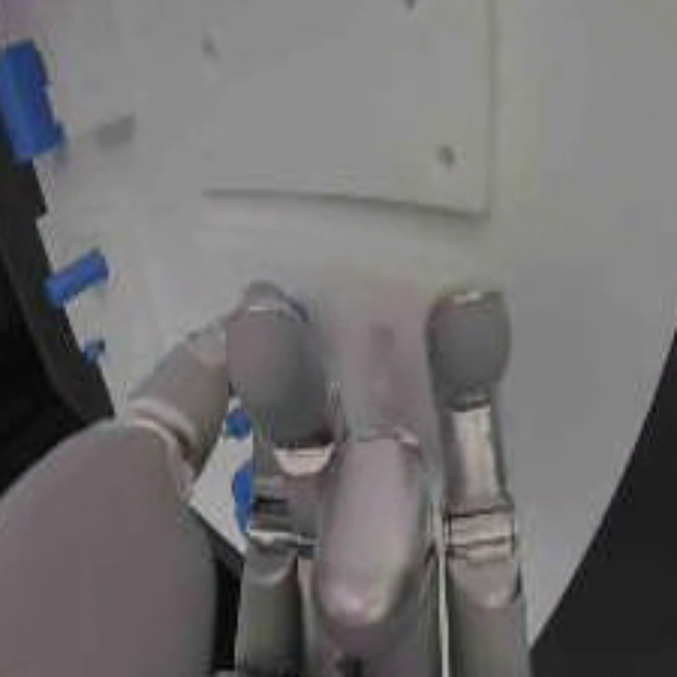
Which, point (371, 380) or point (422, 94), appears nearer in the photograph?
point (422, 94)

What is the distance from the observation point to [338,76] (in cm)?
10.5

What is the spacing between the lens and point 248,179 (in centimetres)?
13.7

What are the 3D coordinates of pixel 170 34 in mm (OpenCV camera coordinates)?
(-55, -93, 132)

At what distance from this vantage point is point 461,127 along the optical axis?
0.09 metres

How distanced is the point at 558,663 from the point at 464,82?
0.17 meters

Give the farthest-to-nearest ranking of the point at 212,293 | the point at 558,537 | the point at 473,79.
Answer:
the point at 212,293, the point at 558,537, the point at 473,79

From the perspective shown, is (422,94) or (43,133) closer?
(422,94)

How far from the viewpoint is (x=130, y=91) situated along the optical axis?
0.523 feet

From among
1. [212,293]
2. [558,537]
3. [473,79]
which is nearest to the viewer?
[473,79]

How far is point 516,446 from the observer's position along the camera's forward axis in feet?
0.40

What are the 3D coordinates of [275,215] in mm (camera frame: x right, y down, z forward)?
(-21, -35, 144)

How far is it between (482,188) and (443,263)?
0.02 m

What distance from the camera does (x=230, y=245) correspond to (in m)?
0.16

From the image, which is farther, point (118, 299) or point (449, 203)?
point (118, 299)

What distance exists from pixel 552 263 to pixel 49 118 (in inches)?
10.30

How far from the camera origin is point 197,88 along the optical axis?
0.441ft

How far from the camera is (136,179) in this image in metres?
0.18

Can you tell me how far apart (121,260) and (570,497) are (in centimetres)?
23.2

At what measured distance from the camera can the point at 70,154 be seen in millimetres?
217

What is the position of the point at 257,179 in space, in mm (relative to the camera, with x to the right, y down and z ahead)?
(-25, -43, 135)

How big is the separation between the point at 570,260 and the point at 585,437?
1.56 inches

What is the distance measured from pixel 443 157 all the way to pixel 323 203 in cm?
4.5
